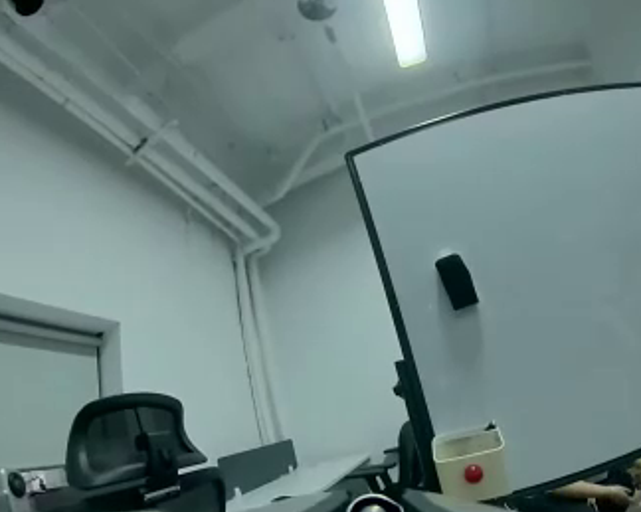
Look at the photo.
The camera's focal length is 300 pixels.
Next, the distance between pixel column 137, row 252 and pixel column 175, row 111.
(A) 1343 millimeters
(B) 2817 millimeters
A

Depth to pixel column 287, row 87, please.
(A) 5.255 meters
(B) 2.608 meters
B

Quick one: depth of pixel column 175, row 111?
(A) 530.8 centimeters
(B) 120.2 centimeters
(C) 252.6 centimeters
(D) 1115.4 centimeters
C

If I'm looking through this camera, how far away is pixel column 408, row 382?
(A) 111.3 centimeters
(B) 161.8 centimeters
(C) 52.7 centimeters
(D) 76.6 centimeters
C

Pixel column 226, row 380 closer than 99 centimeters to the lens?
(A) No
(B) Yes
A

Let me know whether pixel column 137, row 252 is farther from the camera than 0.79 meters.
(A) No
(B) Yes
B

